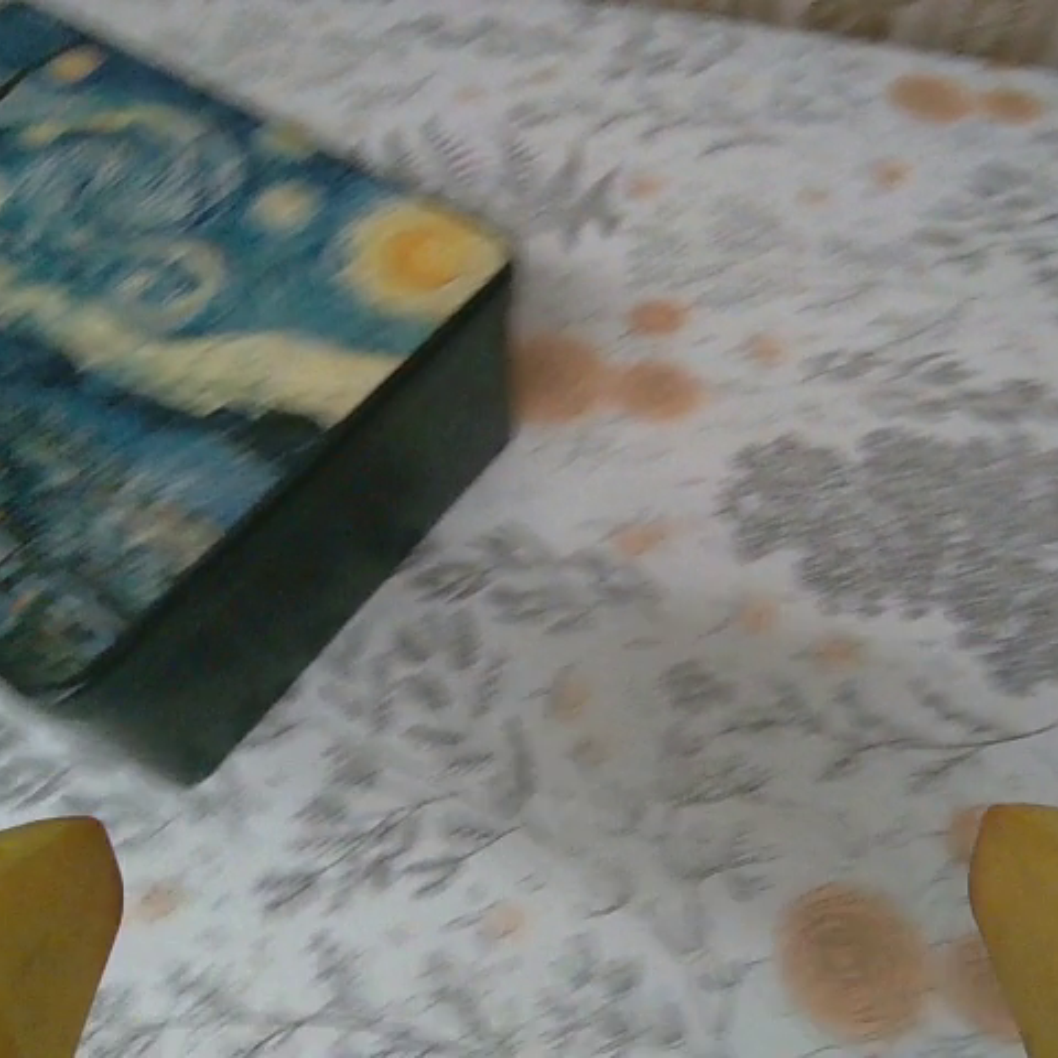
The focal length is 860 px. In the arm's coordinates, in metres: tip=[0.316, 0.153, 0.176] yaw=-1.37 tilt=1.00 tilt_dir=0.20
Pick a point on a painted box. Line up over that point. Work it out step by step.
Painted box: pixel (164, 369)
Spot straight below the gripper: (545, 982)
Gap right in the image ≈ -0.099 m
Gap up in the image ≈ 0.140 m
Image right, in the arm's axes = (cos(yaw), sin(yaw)) = (cos(-1.37), sin(-1.37)) = (0.199, -0.980)
Image up, in the arm's axes = (-sin(yaw), cos(yaw)) = (0.980, 0.199)
Move = gap right × image right + gap up × image up = -0.099 × (0.199, -0.980) + 0.140 × (0.980, 0.199) = (0.117, 0.125) m
Goal = tip + move = (0.316, 0.153) + (0.117, 0.125) = (0.433, 0.278) m
Distance to move = √(0.117² + 0.125²) = 0.171 m
Lined up already (within 0.02 m)? 0.171 ≥ 0.02, so no
